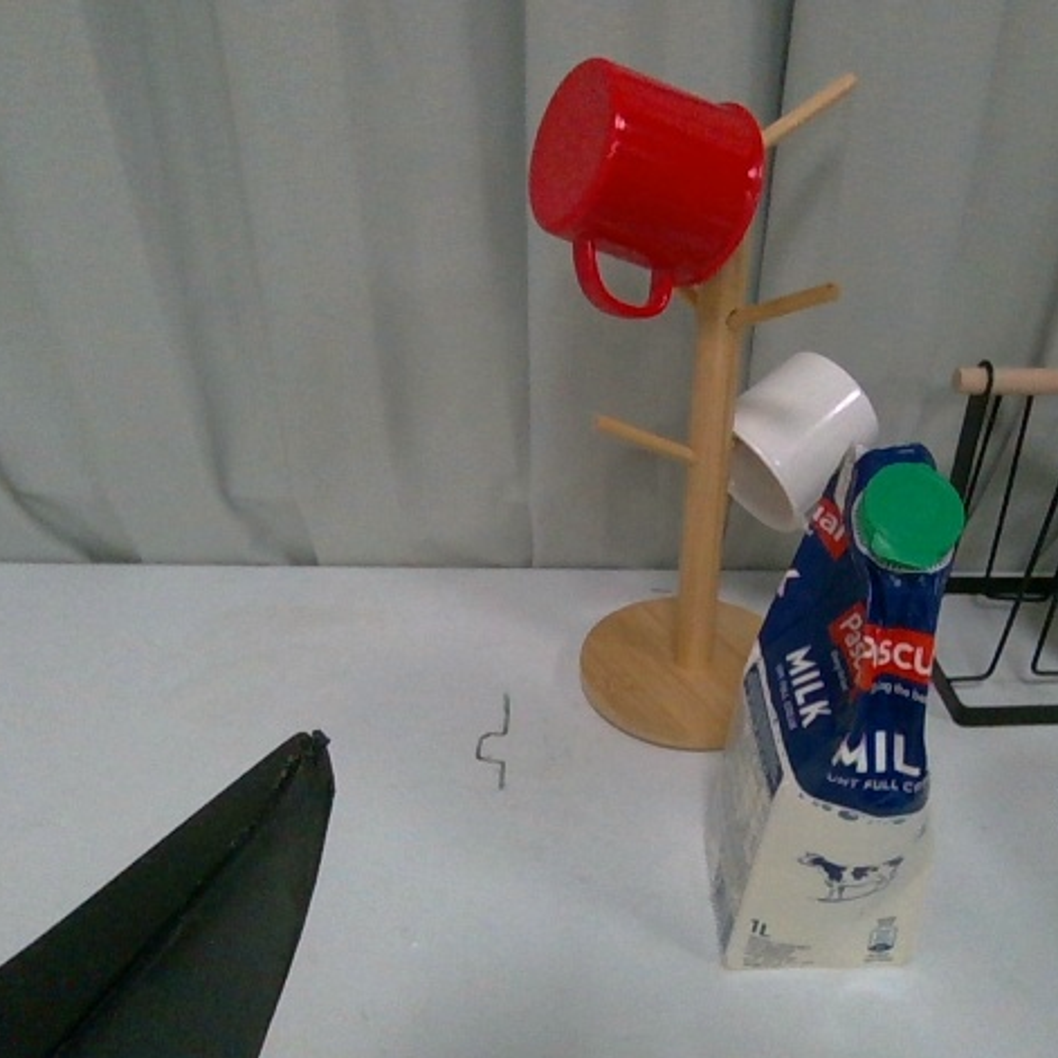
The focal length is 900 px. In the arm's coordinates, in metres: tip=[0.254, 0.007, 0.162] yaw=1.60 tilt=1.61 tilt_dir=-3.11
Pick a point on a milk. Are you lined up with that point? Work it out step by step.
Milk: pixel (847, 719)
Spot straight below the gripper: below the picture
Gap right in the picture ~ 0.072 m
Gap up in the picture ~ 0.143 m
Picture right, in the arm's axes = (cos(yaw), sin(yaw)) = (cos(1.60), sin(1.60)) = (-0.029, 1.000)
Picture up, in the arm's axes = (-sin(yaw), cos(yaw)) = (-1.000, -0.029)
Move = gap right * picture right + gap up * picture up = 0.072 * (-0.029, 1.000) + 0.143 * (-1.000, -0.029) = (-0.145, 0.068) m
New position = tip + move = (0.254, 0.007) + (-0.145, 0.068) = (0.109, 0.075) m
Length of the move = sqrt((-0.145)**2 + 0.068**2) = 0.160 m
Lined up (within 0.02 m)? 0.160 >= 0.02, so no
